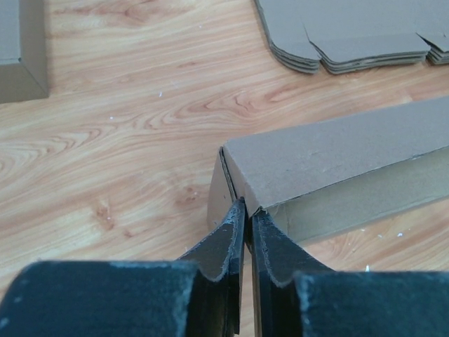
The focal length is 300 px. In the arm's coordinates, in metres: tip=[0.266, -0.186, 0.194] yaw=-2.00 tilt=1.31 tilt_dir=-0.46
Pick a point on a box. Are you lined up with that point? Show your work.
Box: at (370, 147)
Where the gripper would land if it went straight down: (248, 206)
Gap right in the picture ≈ 0.059 m
Gap up in the picture ≈ 0.029 m
Picture right, in the arm's axes = (cos(yaw), sin(yaw)) = (cos(-2.00), sin(-2.00)) = (-0.416, -0.909)
Picture up, in the arm's axes = (-sin(yaw), cos(yaw)) = (0.909, -0.416)
Move = gap right * picture right + gap up * picture up = 0.059 * (-0.416, -0.909) + 0.029 * (0.909, -0.416) = (0.002, -0.066) m
New position = tip + move = (0.266, -0.186) + (0.002, -0.066) = (0.268, -0.252) m
Length of the move = sqrt(0.002^2 + (-0.066)^2) = 0.066 m
Lined up (within 0.02 m)? 0.066 >= 0.02, so no
